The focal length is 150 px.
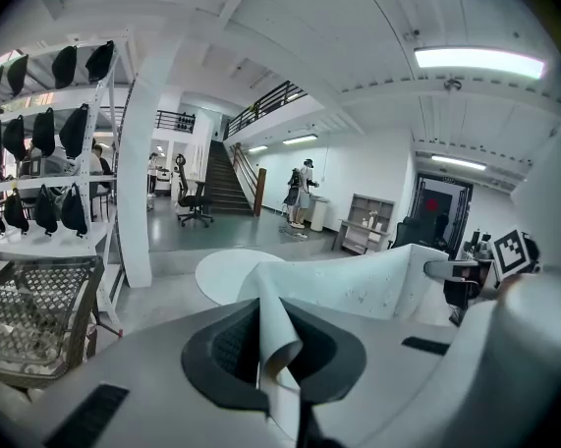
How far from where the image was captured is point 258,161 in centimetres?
586.7

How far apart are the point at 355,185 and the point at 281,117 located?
224.2 cm

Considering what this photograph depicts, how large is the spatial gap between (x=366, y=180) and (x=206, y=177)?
11.053ft

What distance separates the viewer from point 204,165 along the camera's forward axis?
106.95 inches

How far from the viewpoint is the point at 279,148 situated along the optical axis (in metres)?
4.90

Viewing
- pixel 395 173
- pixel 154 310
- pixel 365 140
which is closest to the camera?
pixel 154 310

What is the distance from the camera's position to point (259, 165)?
19.151ft

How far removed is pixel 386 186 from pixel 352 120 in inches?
55.63

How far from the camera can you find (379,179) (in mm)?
2676

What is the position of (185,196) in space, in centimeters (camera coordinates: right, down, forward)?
(-148.9, -43.5, 203.7)

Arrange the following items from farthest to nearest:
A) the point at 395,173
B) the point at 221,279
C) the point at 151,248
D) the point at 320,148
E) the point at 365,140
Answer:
the point at 320,148
the point at 365,140
the point at 395,173
the point at 151,248
the point at 221,279

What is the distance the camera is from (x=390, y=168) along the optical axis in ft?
8.22

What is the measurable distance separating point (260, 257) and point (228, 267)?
21.9cm

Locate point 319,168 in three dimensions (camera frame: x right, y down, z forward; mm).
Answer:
(1049, -1464, 3759)

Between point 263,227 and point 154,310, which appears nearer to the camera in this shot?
point 154,310

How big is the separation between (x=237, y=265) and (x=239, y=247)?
1.14m

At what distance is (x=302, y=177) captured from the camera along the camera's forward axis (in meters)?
3.27

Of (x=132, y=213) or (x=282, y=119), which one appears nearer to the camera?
(x=132, y=213)

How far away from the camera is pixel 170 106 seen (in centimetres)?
411.8

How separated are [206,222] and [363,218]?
10.076 ft

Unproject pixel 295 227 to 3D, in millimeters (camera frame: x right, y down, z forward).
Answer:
(336, 77, 3359)

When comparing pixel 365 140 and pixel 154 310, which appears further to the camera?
pixel 365 140

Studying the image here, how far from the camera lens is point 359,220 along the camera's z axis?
2985 millimetres
